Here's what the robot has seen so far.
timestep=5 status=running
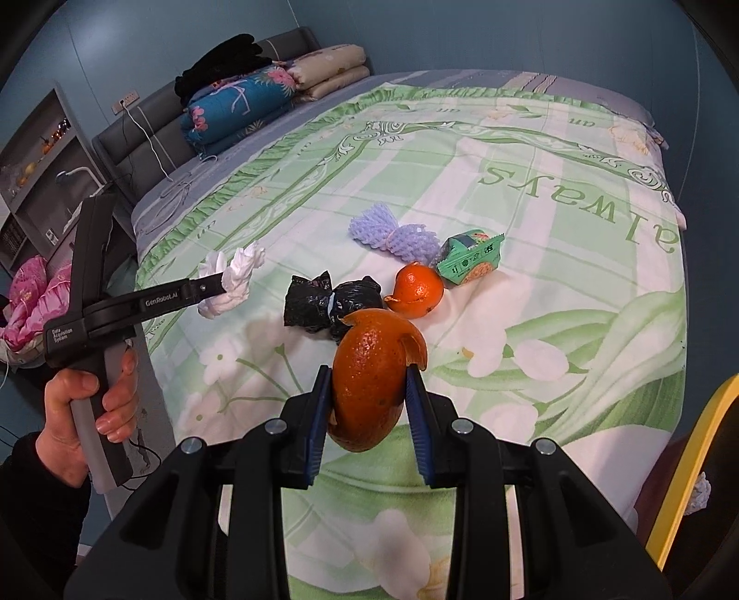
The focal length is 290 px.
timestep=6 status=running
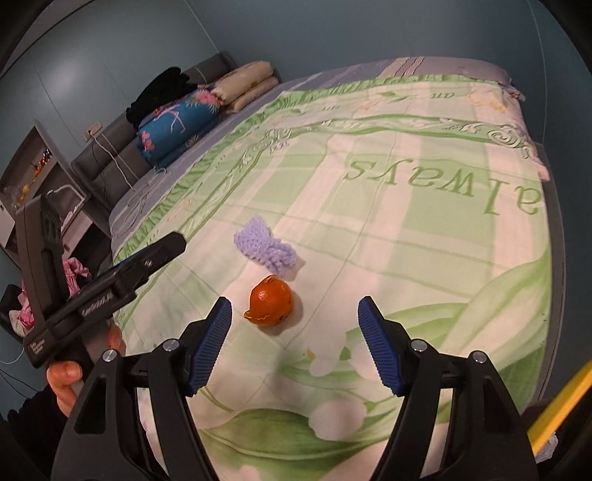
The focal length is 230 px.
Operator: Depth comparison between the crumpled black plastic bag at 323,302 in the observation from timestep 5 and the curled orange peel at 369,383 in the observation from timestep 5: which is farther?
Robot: My answer is the crumpled black plastic bag.
